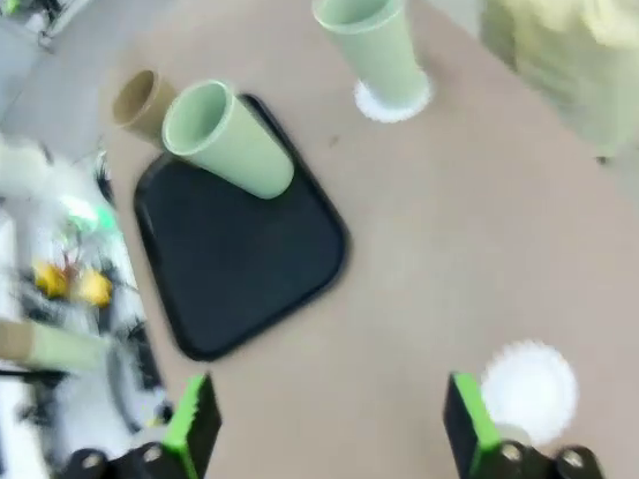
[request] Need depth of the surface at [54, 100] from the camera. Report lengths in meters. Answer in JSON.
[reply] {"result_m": 2.683}
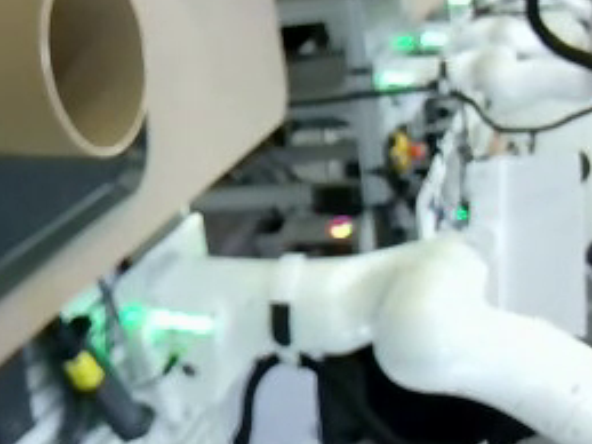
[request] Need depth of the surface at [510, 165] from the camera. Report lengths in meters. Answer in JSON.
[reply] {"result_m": 2.488}
